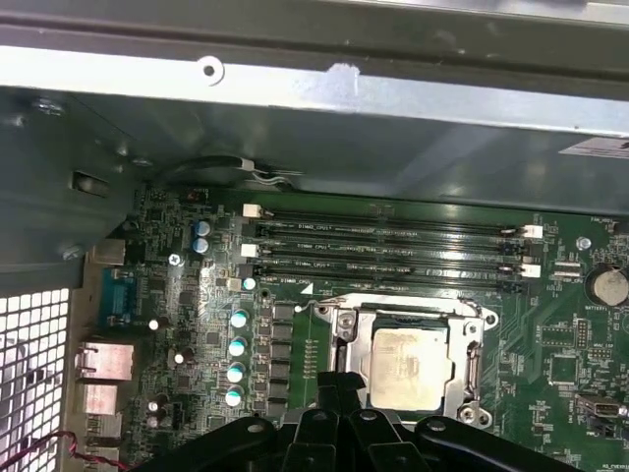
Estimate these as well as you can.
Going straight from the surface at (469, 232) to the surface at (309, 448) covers 16 centimetres.
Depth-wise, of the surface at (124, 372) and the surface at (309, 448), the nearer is the surface at (309, 448).
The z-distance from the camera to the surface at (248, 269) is 19 centimetres.
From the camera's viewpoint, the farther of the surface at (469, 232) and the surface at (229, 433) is the surface at (469, 232).
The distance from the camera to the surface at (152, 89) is 7 centimetres.
